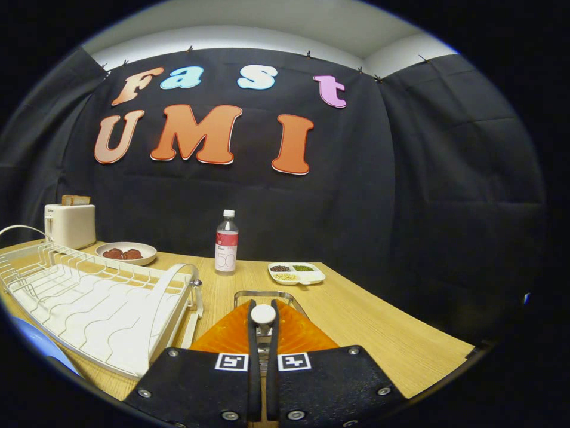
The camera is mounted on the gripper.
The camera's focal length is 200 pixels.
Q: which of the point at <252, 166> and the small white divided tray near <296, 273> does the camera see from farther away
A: point at <252, 166>
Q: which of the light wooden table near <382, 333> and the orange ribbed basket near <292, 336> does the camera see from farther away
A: light wooden table
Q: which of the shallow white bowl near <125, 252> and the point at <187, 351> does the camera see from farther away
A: shallow white bowl near <125, 252>
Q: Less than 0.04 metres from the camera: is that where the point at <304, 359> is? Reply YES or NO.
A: NO.
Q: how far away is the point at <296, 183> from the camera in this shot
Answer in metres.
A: 0.766
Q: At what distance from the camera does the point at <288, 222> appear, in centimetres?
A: 76.0
